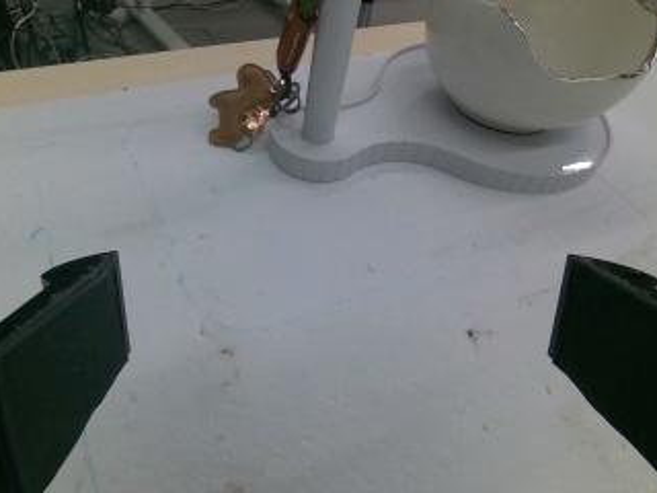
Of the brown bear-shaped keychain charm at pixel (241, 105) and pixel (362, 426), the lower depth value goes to pixel (362, 426).
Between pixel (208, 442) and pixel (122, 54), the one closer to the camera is pixel (208, 442).
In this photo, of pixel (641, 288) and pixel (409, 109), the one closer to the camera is pixel (641, 288).
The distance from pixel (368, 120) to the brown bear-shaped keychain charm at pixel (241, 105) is 3.3 inches.
